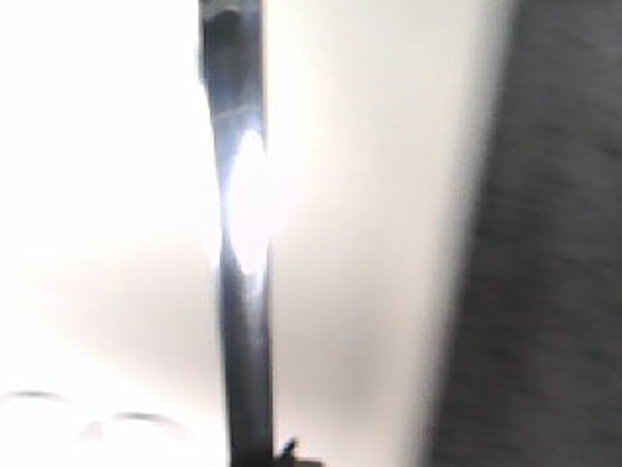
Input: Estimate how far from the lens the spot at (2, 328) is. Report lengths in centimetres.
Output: Depth: 19.0 cm.
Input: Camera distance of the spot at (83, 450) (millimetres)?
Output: Roughly 192 mm from the viewpoint.
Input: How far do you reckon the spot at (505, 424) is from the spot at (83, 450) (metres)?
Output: I get 0.084 m.
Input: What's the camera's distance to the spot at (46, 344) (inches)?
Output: 7.5 in, roughly.
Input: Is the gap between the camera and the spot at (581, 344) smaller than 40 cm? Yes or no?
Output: yes
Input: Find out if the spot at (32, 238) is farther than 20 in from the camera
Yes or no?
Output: no
